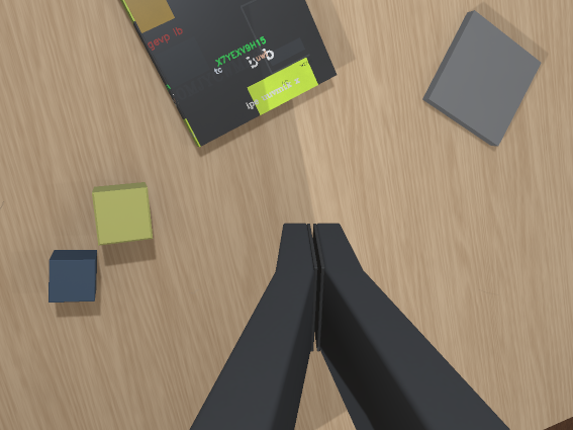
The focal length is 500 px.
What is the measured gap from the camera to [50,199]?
36.3 centimetres

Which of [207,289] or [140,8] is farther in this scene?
[207,289]

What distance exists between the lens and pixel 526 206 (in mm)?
501

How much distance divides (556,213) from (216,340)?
1.171 feet

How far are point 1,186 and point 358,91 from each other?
28.5 centimetres

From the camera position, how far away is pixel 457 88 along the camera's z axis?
443mm

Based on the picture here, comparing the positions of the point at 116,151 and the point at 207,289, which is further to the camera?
the point at 207,289

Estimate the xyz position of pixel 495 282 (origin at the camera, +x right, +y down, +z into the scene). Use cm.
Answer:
(20.5, 6.6, 50.5)

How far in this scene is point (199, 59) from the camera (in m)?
0.365

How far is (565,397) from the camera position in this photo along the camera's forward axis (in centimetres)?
56.1

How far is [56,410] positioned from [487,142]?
17.03 inches

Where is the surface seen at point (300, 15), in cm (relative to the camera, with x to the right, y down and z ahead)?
(1.1, -15.3, 38.3)

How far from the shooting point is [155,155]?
381 mm

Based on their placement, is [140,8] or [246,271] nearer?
[140,8]

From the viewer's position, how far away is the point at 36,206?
1.183 ft

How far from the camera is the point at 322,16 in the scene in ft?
1.326

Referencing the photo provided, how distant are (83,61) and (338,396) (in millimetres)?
355
